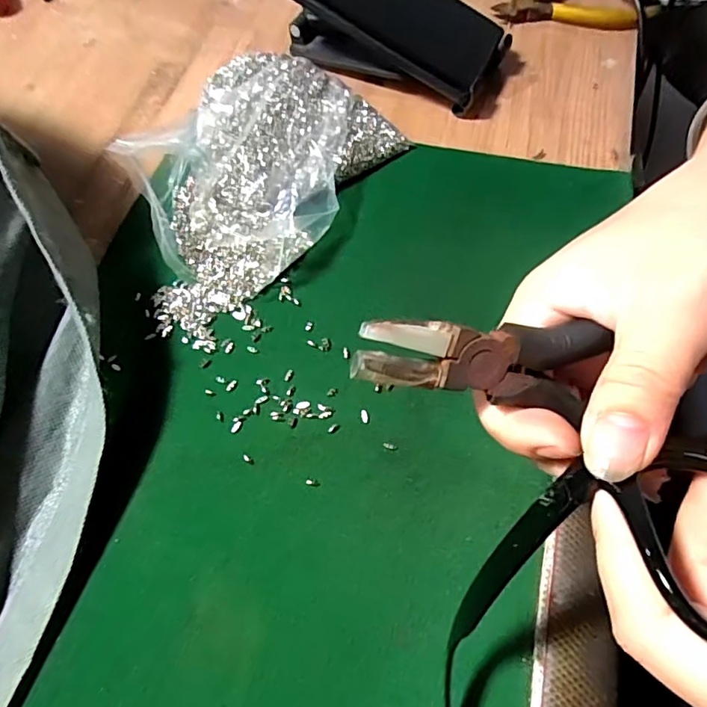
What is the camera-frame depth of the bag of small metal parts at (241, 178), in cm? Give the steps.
Edges: (162, 257), (348, 87)
True span across the line of sight ~ 16.2 cm
Span in the image = sqrt((348 - 162)**2 + (257 - 87)**2) = 252 px
Focal length ~ 530 px
Distance = focal length * true span / span in the image = 530 * 16.2 / 252 = 34.1 cm
